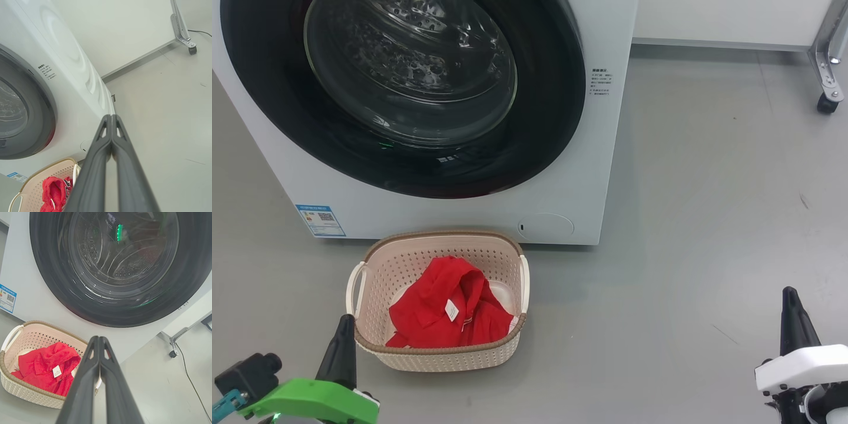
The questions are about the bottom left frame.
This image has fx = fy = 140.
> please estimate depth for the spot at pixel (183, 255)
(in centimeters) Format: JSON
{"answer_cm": 32.5}
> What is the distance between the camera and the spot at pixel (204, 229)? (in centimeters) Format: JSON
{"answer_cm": 28.8}
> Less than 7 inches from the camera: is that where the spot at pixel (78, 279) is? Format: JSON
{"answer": false}
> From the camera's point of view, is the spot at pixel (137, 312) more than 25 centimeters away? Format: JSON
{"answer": true}
